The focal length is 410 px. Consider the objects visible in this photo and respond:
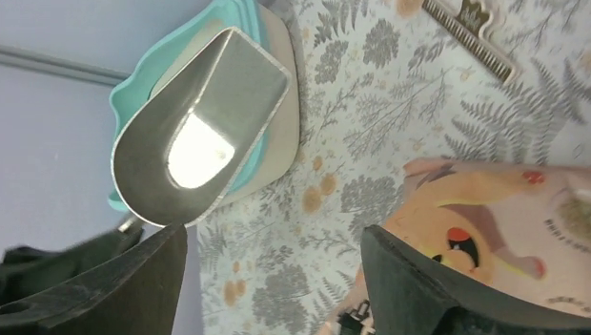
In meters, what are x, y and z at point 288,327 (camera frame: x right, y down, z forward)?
(-0.011, 0.242, 0.612)

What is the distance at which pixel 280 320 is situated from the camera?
62.8cm

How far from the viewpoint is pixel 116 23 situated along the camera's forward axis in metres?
0.765

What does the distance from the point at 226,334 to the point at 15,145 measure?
0.534 meters

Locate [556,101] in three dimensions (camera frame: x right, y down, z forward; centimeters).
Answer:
(22.4, -5.6, 36.7)

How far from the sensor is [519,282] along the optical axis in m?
0.280

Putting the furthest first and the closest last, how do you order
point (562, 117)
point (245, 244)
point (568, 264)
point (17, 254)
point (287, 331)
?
point (245, 244), point (287, 331), point (562, 117), point (17, 254), point (568, 264)

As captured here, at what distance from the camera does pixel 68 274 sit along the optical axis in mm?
270

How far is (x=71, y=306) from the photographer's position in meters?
0.074

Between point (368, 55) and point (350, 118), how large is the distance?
0.083m

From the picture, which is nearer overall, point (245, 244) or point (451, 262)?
point (451, 262)

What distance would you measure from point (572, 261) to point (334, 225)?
1.046ft

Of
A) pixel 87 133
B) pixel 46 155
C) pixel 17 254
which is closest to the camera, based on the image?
pixel 17 254

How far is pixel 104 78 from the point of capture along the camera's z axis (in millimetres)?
902

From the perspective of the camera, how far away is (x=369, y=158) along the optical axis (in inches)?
20.64

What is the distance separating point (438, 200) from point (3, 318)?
31.6cm

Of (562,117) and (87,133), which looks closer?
(562,117)

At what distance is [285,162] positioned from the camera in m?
0.623

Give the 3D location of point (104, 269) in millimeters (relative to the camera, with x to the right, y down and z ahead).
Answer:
(-47, 25, 98)

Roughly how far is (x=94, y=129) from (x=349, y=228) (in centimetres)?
61.1

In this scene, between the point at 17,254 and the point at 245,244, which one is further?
the point at 245,244

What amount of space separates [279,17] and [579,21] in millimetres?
460

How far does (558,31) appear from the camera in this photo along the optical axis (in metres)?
0.371
